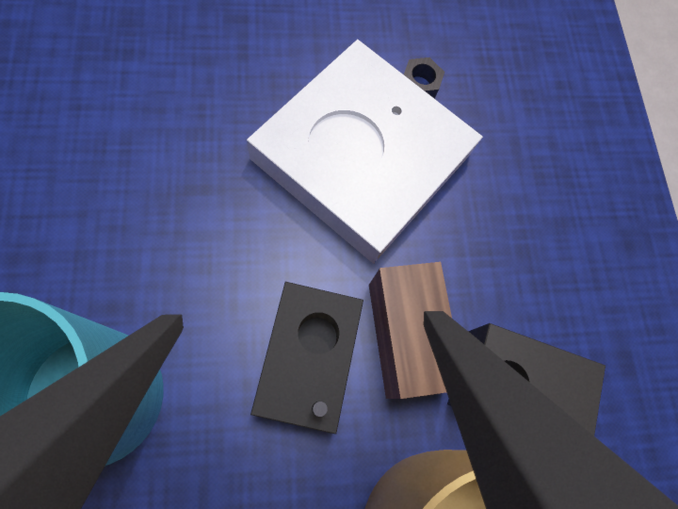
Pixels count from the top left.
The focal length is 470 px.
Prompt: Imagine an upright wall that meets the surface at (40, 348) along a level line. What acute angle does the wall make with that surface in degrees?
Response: ~0 deg.

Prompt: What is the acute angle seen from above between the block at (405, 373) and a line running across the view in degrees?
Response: ~83 deg.

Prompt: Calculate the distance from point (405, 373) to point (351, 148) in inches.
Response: ~5 inches.

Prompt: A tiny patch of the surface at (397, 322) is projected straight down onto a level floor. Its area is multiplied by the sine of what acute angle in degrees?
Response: ~90 deg.

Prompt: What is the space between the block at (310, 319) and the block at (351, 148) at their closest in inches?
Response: ~1 inch.

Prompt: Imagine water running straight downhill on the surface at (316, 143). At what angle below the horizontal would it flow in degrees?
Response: ~0 deg.

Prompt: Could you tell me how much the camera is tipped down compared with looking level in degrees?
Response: ~72 deg.

